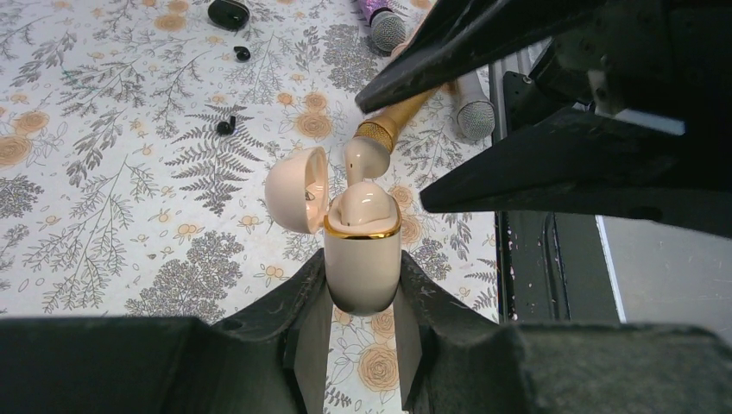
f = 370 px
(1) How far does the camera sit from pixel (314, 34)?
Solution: Roughly 55.4cm from the viewpoint.
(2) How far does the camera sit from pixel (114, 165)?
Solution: Roughly 38.3cm from the viewpoint.
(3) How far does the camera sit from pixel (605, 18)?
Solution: Roughly 8.6cm from the viewpoint.
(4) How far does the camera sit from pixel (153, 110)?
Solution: Roughly 42.9cm from the viewpoint.
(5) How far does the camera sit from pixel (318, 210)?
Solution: Roughly 11.2cm from the viewpoint.
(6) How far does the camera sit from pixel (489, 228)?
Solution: Roughly 42.8cm from the viewpoint.
